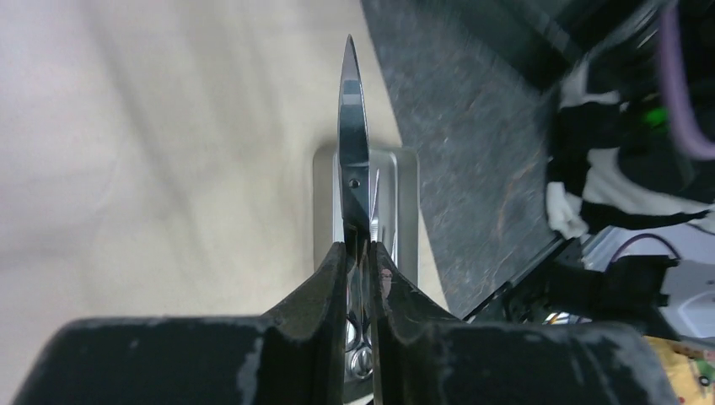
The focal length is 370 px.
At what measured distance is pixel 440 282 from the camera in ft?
1.242

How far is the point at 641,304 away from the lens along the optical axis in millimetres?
379

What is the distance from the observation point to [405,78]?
1.120 ft

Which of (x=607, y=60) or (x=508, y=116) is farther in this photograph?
(x=508, y=116)

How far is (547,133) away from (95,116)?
0.499 m

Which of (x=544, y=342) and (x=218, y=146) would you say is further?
(x=218, y=146)

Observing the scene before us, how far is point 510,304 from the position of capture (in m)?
0.446

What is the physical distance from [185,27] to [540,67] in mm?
208

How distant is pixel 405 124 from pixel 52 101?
0.839 feet

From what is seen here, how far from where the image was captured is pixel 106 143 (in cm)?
20.5

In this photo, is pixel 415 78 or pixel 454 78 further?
pixel 454 78

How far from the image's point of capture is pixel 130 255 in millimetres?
214

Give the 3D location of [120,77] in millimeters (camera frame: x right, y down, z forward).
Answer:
(-140, -73, 208)

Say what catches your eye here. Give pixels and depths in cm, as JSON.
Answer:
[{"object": "tray", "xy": [405, 211], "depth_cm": 33.2}]

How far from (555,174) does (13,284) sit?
0.543 m

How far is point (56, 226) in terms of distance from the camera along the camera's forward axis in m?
0.193

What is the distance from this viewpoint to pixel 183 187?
0.752ft

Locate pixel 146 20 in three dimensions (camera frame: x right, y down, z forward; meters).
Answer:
(-0.129, -0.109, 0.215)
